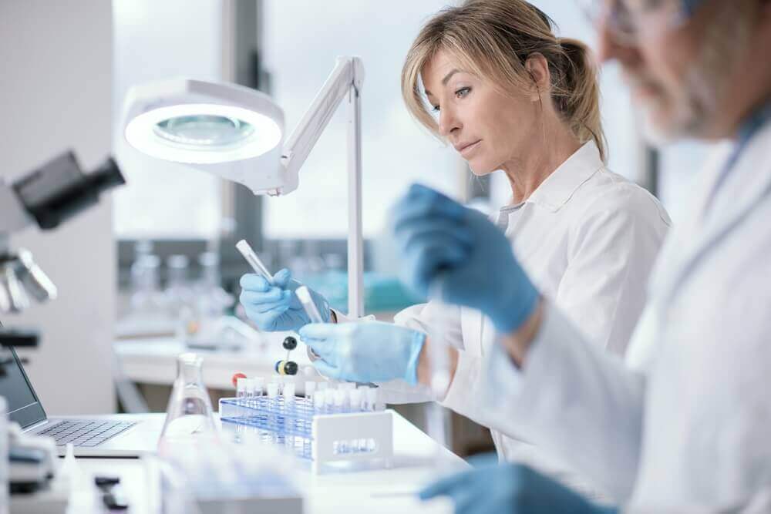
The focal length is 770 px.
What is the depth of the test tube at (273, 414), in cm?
142.0
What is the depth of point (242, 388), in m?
1.507
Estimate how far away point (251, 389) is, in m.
1.492
